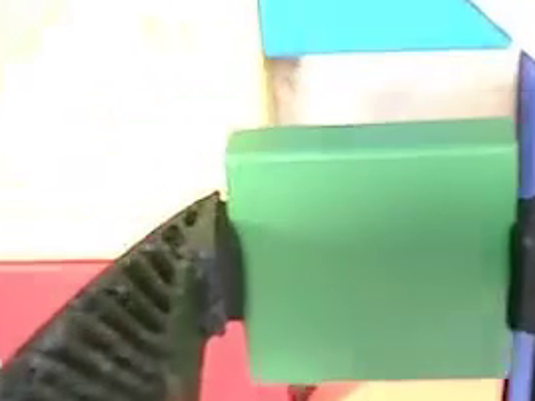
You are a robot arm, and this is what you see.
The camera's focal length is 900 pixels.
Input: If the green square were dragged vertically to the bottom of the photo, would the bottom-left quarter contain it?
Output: No
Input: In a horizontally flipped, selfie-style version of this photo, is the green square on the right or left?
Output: Left
